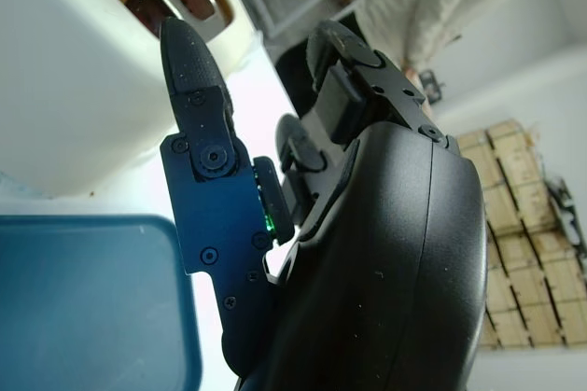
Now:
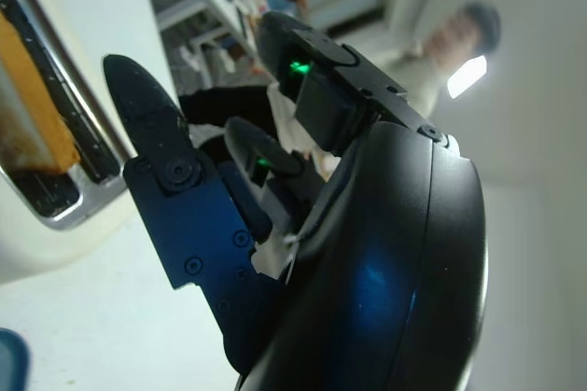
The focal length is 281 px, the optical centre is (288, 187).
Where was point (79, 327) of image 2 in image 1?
hidden
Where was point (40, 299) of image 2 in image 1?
hidden
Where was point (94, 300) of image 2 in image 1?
hidden
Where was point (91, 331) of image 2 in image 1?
hidden
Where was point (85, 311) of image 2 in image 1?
hidden
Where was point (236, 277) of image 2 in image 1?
on the gripper
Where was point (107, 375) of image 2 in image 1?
hidden
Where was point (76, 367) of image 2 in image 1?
hidden
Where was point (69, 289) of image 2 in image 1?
hidden
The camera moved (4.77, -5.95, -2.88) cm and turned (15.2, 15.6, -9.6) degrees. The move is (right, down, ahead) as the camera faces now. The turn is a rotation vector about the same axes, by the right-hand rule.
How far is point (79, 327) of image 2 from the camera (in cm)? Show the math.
Match in image 1: hidden, so can't triangulate
Estimated depth ≈ 30.1 cm
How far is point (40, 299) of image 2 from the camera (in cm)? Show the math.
Match in image 1: hidden, so can't triangulate
Estimated depth ≈ 26.9 cm
